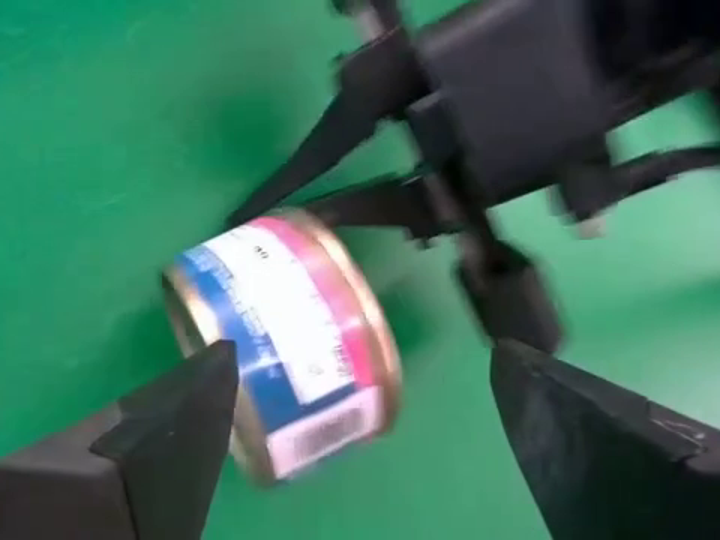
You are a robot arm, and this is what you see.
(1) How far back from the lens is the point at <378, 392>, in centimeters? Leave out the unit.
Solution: 14.4
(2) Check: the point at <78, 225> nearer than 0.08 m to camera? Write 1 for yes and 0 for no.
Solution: 0
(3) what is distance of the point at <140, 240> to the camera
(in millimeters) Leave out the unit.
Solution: 186
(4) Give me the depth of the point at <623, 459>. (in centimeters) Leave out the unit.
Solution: 6.9
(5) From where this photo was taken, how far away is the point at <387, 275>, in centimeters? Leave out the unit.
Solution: 24.0
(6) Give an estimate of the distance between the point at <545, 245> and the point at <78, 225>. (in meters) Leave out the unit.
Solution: 0.251
